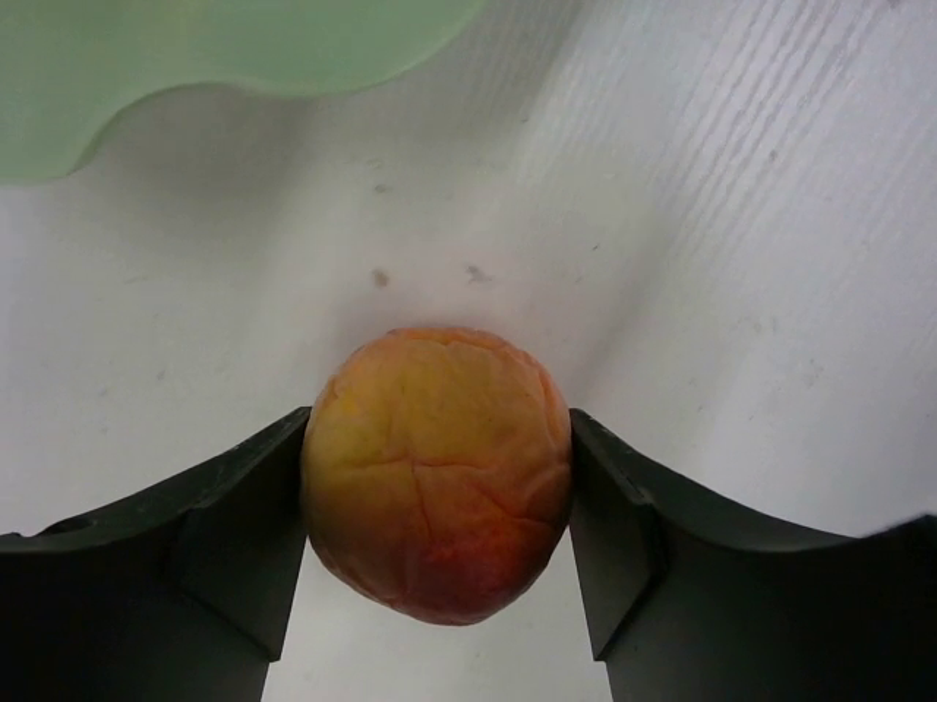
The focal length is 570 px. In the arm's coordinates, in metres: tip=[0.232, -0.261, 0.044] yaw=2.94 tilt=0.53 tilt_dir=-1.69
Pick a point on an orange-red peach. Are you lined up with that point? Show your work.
Orange-red peach: pixel (437, 481)
Spot straight below the gripper: (439, 422)
Offset right in the image ~ 0.003 m
Offset up in the image ~ 0.009 m, after correcting for the viewing angle (in raw pixels, the point is below the landing spot)
Image right, in the arm's axes = (cos(yaw), sin(yaw)) = (cos(2.94), sin(2.94)) = (-0.980, 0.200)
Image up, in the arm's axes = (-sin(yaw), cos(yaw)) = (-0.200, -0.980)
Move = offset right * image right + offset up * image up = 0.003 * (-0.980, 0.200) + 0.009 * (-0.200, -0.980) = (-0.005, -0.008) m
Target = tip + move = (0.232, -0.261) + (-0.005, -0.008) = (0.227, -0.269) m
Distance to move = sqrt((-0.005)**2 + (-0.008)**2) = 0.009 m
Lined up (within 0.02 m)? 0.009 < 0.02, so yes
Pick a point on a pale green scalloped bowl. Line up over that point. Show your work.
Pale green scalloped bowl: pixel (79, 59)
Spot straight below the gripper: (439, 422)
Offset right in the image ~ -0.053 m
Offset up in the image ~ 0.082 m
Image right, in the arm's axes = (cos(yaw), sin(yaw)) = (cos(2.94), sin(2.94)) = (-0.980, 0.200)
Image up, in the arm's axes = (-sin(yaw), cos(yaw)) = (-0.200, -0.980)
Move = offset right * image right + offset up * image up = -0.053 * (-0.980, 0.200) + 0.082 * (-0.200, -0.980) = (0.036, -0.091) m
Target = tip + move = (0.232, -0.261) + (0.036, -0.091) = (0.268, -0.352) m
Distance to move = sqrt(0.036**2 + (-0.091)**2) = 0.098 m
Lined up before the move (within 0.02 m)? 0.098 >= 0.02, so no
